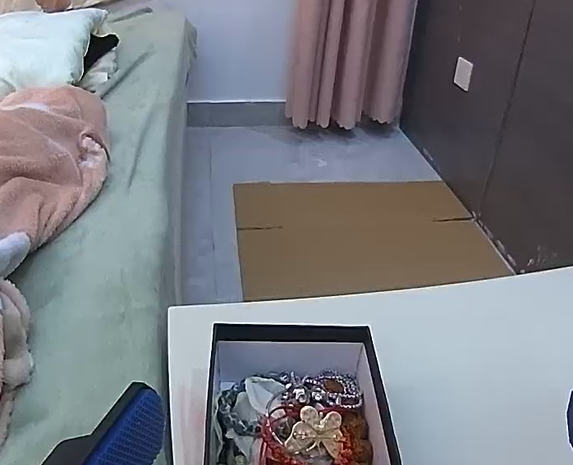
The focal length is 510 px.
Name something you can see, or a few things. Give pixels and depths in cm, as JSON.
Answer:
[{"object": "jewelry box", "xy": [300, 424], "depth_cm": 29.1}]

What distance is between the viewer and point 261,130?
1.886 m

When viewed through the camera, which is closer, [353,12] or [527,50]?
[527,50]

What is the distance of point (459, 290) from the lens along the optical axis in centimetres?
46.0

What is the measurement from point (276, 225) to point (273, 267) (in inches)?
7.31

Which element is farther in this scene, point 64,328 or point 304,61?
point 304,61

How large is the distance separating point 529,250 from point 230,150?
1.042 metres

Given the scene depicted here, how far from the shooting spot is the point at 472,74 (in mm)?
1387

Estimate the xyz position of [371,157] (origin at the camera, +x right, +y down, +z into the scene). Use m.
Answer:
(0.293, -0.262, 1.735)

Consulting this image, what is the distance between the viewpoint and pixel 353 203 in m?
1.474

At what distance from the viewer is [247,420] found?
30.0cm

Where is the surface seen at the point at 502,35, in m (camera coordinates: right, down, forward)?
(0.572, -0.546, 1.212)

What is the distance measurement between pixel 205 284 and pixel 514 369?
856 mm

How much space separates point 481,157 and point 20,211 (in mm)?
1240

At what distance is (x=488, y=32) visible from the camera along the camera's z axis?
50.22 inches

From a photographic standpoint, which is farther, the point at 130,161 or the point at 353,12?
the point at 353,12

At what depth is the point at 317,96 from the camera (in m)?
1.748

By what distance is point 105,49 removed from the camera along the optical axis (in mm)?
946
